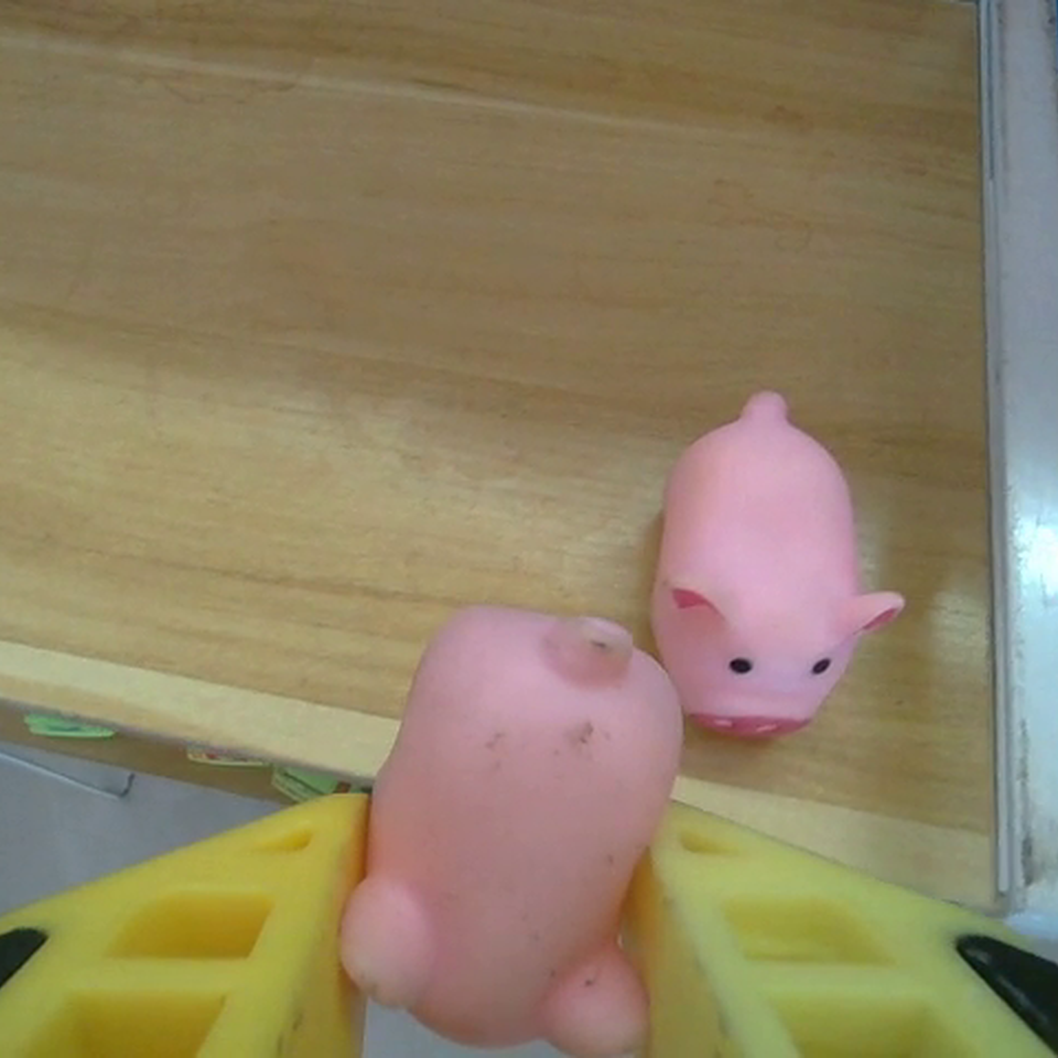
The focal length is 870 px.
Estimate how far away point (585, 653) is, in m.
0.081
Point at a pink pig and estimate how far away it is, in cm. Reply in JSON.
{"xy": [523, 787], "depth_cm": 7.7}
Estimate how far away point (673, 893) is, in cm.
6.9
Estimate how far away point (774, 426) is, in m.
0.131
